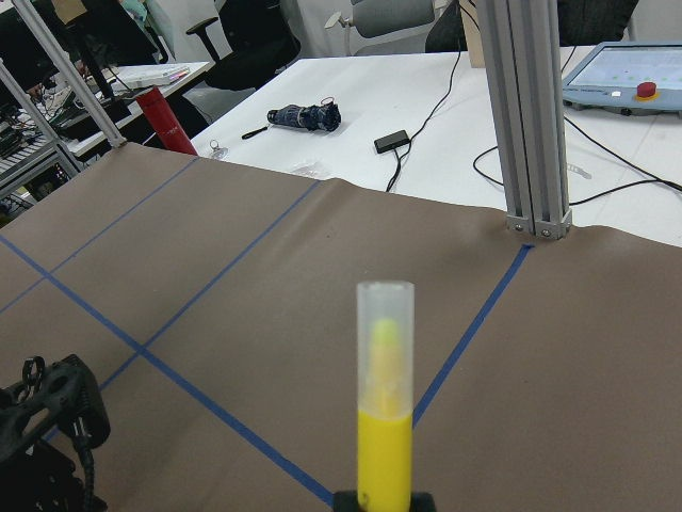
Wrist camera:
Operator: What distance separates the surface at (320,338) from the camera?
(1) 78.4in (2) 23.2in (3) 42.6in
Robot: 2
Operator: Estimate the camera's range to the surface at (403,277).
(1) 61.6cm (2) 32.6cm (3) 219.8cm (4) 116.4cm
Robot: 1
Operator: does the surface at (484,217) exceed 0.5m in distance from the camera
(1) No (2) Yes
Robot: 2
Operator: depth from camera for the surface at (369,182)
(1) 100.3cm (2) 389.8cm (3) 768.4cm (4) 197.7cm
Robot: 1
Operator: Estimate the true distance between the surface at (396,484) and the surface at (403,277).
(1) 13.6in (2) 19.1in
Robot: 2
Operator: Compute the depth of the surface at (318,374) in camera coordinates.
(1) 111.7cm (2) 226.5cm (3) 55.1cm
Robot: 3
